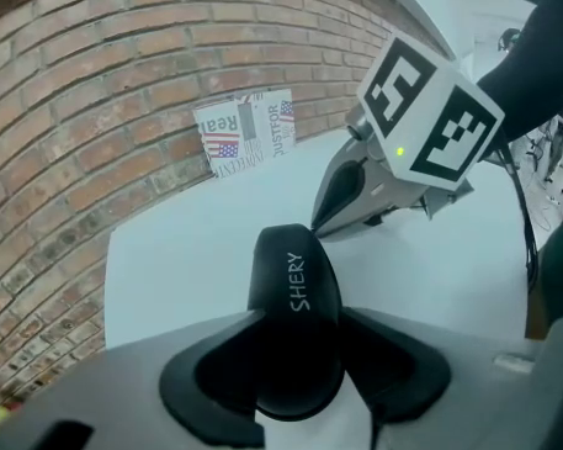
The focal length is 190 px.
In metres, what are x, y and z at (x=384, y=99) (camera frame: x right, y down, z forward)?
(0.065, -0.082, 0.095)

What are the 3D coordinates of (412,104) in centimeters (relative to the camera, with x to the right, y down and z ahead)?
(7.0, -6.6, 7.6)

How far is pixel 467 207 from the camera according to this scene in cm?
22.4

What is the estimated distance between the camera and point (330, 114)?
2.039 feet

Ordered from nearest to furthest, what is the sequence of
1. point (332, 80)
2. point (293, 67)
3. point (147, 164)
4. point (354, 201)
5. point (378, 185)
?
1. point (378, 185)
2. point (354, 201)
3. point (147, 164)
4. point (293, 67)
5. point (332, 80)

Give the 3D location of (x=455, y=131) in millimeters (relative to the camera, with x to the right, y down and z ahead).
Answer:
(93, -51, 69)

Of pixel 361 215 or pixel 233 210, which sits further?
pixel 233 210

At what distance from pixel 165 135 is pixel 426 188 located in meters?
0.466

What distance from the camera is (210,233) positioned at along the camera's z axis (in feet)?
0.915

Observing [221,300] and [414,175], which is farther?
[221,300]

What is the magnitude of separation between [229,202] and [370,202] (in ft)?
0.862

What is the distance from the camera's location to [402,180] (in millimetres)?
119

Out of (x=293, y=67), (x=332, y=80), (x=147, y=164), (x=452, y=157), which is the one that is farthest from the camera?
(x=332, y=80)

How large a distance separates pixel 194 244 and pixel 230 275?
0.094 meters

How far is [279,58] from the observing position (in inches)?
16.40

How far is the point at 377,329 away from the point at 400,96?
12.4cm

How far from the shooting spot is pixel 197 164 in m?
0.426

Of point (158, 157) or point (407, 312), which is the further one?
point (158, 157)

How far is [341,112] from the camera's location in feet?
2.145

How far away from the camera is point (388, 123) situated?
3.70 inches

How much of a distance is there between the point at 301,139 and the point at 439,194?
21.58 inches

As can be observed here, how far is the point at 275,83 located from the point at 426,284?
57.4 centimetres

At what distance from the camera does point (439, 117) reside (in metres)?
0.066
